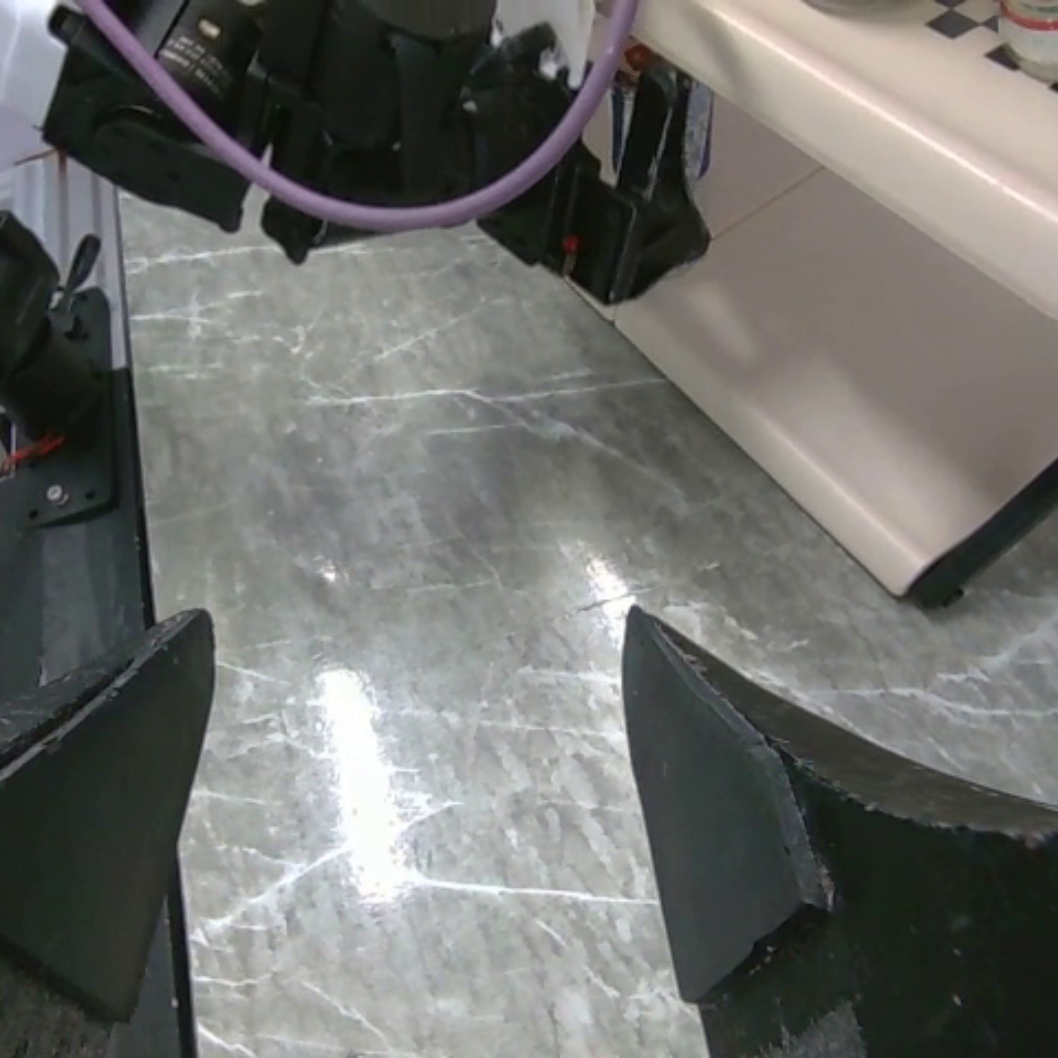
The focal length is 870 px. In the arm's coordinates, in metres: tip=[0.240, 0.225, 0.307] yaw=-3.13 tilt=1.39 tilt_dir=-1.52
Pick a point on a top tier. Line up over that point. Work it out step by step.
Top tier: pixel (1008, 166)
Spot straight below the gripper: (565, 869)
Offset right in the image ≈ 0.161 m
Offset up in the image ≈ 0.160 m
Image right, in the arm's axes = (cos(yaw), sin(yaw)) = (cos(-3.13), sin(-3.13)) = (-1.000, -0.012)
Image up, in the arm's axes = (-sin(yaw), cos(yaw)) = (0.012, -1.000)
Move = offset right * image right + offset up * image up = 0.161 * (-1.000, -0.012) + 0.160 * (0.012, -1.000) = (-0.159, -0.162) m
Target = tip + move = (0.240, 0.225) + (-0.159, -0.162) = (0.081, 0.063) m
Distance to move = sqrt((-0.159)^2 + (-0.162)^2) = 0.227 m
Lined up before the move (within 0.02 m)? 0.227 >= 0.02, so no
